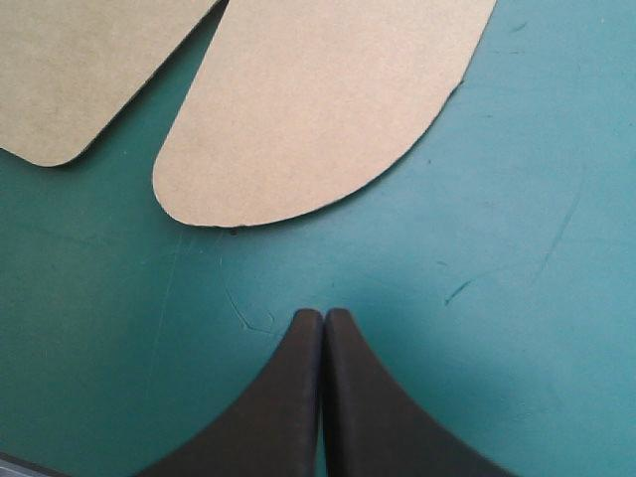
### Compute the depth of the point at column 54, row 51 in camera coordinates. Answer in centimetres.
~20.5 cm

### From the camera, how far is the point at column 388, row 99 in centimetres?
~18.0 cm

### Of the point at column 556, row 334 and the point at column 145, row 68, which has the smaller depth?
the point at column 556, row 334

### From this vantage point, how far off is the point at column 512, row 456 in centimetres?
~16.2 cm

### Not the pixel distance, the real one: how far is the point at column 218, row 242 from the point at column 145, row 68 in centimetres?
~7.7 cm

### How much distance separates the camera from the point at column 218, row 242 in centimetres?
~18.9 cm

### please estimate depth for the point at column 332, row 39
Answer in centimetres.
~18.5 cm

